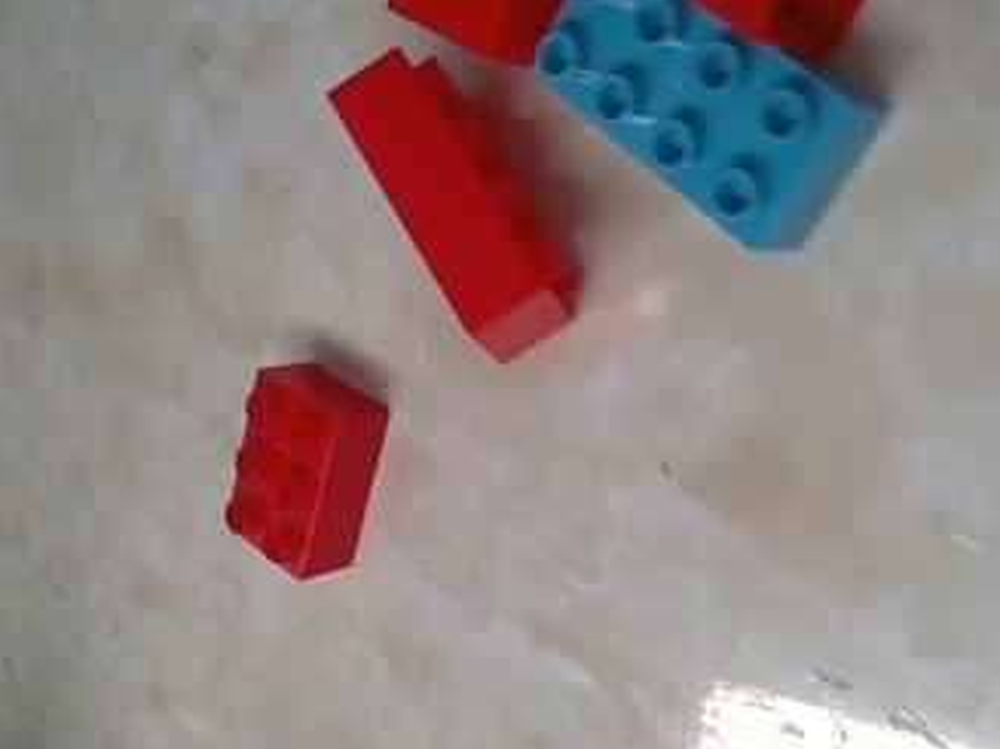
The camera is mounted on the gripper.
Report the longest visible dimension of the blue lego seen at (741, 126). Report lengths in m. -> My estimate is 0.065 m.
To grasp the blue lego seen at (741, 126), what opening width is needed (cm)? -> 2.7 cm wide.
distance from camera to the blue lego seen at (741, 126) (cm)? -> Roughly 21.9 cm from the viewpoint.
